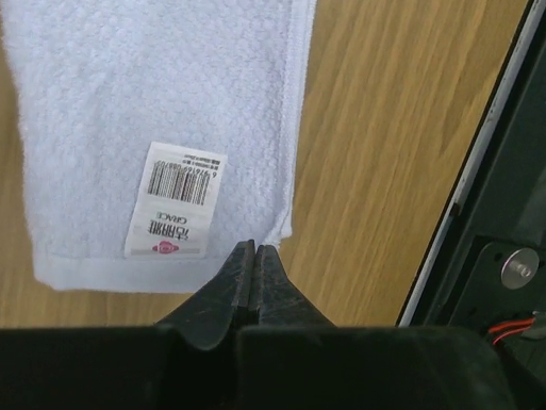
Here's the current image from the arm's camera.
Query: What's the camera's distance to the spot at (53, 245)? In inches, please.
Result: The camera is 7.1 in from the spot at (53, 245).
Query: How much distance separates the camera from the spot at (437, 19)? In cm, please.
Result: 20.3 cm from the camera.
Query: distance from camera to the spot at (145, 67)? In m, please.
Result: 0.169 m, roughly.
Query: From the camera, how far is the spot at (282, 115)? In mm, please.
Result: 185 mm from the camera.
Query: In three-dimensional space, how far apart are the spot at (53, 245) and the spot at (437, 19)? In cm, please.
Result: Roughly 20.8 cm in a straight line.
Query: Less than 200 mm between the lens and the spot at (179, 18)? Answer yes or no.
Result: yes
